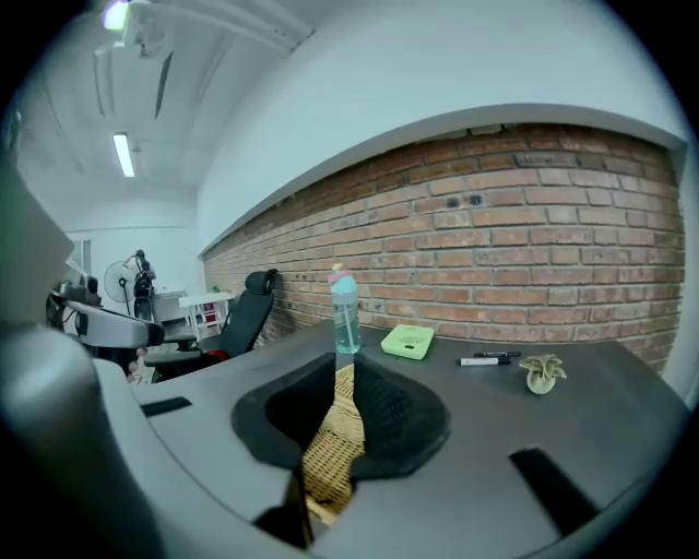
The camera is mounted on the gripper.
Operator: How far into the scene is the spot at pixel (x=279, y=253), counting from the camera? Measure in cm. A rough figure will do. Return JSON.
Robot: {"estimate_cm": 103}
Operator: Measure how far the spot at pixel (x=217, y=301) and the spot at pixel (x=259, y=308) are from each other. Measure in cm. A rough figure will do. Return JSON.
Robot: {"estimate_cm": 111}
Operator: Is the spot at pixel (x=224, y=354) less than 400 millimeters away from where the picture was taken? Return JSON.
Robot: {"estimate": false}
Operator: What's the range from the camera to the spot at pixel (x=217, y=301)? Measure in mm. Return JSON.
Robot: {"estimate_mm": 1492}
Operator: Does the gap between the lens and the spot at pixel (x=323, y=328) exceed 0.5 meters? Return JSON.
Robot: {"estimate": true}
